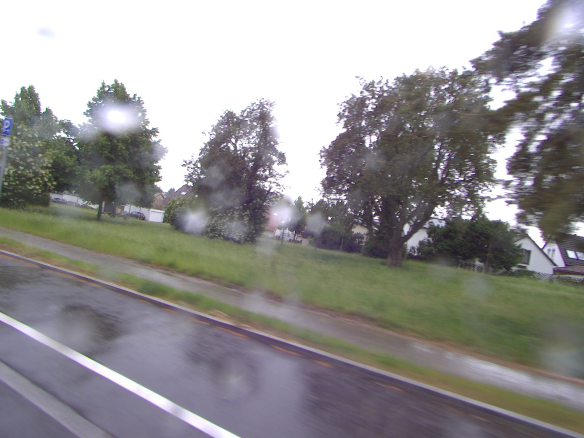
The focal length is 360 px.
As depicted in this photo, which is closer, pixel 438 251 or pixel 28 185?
pixel 28 185

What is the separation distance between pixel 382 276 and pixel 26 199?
20.9m

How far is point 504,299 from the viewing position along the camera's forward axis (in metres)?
14.4

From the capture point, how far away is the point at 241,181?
2672 cm

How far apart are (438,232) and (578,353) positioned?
33703mm

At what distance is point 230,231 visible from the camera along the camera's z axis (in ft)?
83.6

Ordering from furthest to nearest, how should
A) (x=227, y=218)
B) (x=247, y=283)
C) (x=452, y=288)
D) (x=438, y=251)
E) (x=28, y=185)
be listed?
(x=438, y=251) → (x=227, y=218) → (x=28, y=185) → (x=452, y=288) → (x=247, y=283)

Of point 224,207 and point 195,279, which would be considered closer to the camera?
point 195,279

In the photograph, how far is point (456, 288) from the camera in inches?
605

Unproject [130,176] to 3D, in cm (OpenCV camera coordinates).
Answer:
(-1030, -257, 2268)

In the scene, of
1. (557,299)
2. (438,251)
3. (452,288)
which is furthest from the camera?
(438,251)

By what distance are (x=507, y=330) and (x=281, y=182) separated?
21006 mm

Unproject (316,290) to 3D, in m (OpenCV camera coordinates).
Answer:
(0.57, 1.66, 8.62)

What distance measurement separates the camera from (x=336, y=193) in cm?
2306

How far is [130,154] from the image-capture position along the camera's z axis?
2446cm

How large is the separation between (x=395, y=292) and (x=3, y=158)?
20.0 metres

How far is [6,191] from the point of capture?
1966cm

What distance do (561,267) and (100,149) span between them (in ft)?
155

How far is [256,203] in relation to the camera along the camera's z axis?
85.5 ft

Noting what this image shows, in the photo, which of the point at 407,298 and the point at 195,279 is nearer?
the point at 195,279

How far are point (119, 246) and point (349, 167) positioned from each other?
1302cm

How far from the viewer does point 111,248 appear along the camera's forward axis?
11671 millimetres

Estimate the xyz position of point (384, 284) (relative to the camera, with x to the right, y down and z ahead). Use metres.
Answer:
(3.38, 2.34, 13.35)
